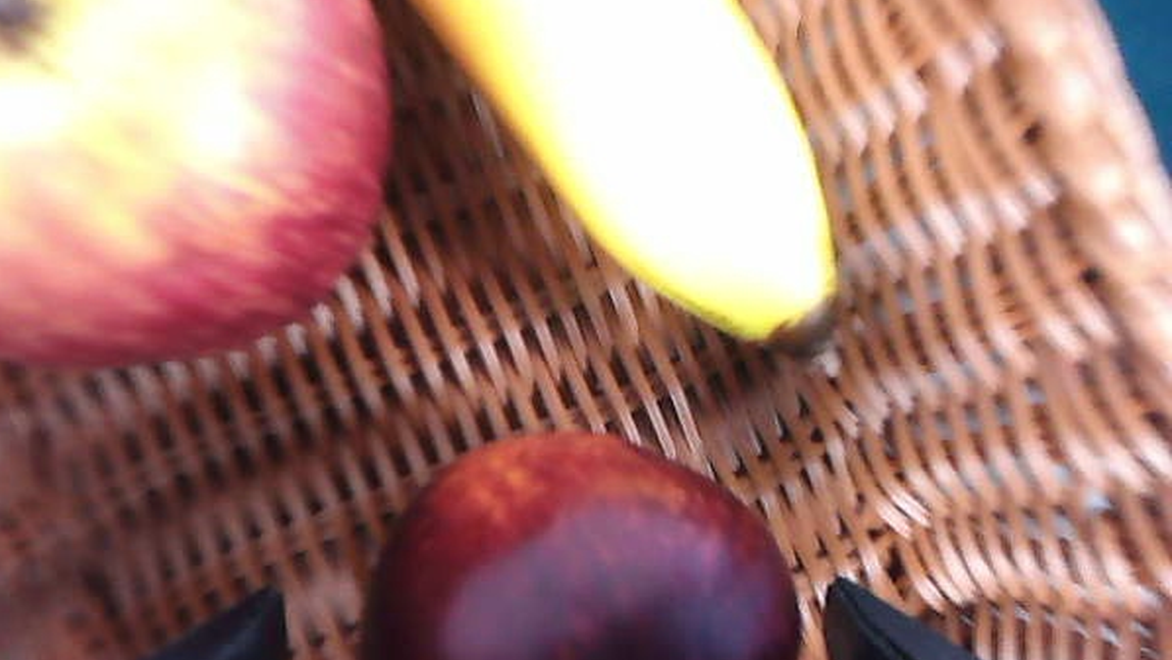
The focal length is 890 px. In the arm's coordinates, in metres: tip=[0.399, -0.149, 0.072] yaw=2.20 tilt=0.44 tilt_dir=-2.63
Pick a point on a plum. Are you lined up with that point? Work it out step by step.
Plum: at (584, 649)
Going straight down, the gripper lands at: (565, 608)
Error right in the picture ≈ 0.001 m
Error up in the picture ≈ -0.001 m
Picture right, in the arm's axes = (cos(yaw), sin(yaw)) = (cos(2.20), sin(2.20)) = (-0.589, 0.808)
Picture up, in the arm's axes = (-sin(yaw), cos(yaw)) = (-0.808, -0.589)
Move = error right × picture right + error up × picture up = 0.001 × (-0.589, 0.808) + (-0.001) × (-0.808, -0.589) = (0.000, 0.001) m
Target = tip + move = (0.399, -0.149) + (0.000, 0.001) = (0.399, -0.148) m
Distance to move = √(0.000² + 0.001²) = 0.001 m
Lined up (within 0.02 m)? 0.001 < 0.02, so yes
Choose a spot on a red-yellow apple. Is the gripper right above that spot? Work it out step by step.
Red-yellow apple: at (132, 140)
Going straight down, the gripper lands at: (565, 608)
Error right in the picture ≈ -0.046 m
Error up in the picture ≈ 0.054 m
Picture right, in the arm's axes = (cos(yaw), sin(yaw)) = (cos(2.20), sin(2.20)) = (-0.589, 0.808)
Picture up, in the arm's axes = (-sin(yaw), cos(yaw)) = (-0.808, -0.589)
Move = error right × picture right + error up × picture up = -0.046 × (-0.589, 0.808) + 0.054 × (-0.808, -0.589) = (-0.017, -0.069) m
Target = tip + move = (0.399, -0.149) + (-0.017, -0.069) = (0.382, -0.218) m
Distance to move = √((-0.017)² + (-0.069)²) = 0.071 m
Lined up (within 0.02 m)? 0.071 ≥ 0.02, so no
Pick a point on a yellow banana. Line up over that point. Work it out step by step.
Yellow banana: at (625, 118)
Going straight down, the gripper lands at: (565, 608)
Error right in the picture ≈ 0.008 m
Error up in the picture ≈ 0.067 m
Picture right, in the arm's axes = (cos(yaw), sin(yaw)) = (cos(2.20), sin(2.20)) = (-0.589, 0.808)
Picture up, in the arm's axes = (-sin(yaw), cos(yaw)) = (-0.808, -0.589)
Move = error right × picture right + error up × picture up = 0.008 × (-0.589, 0.808) + 0.067 × (-0.808, -0.589) = (-0.059, -0.033) m
Target = tip + move = (0.399, -0.149) + (-0.059, -0.033) = (0.340, -0.182) m
Distance to move = √((-0.059)² + (-0.033)²) = 0.068 m
Lined up already (within 0.02 m)? 0.068 ≥ 0.02, so no
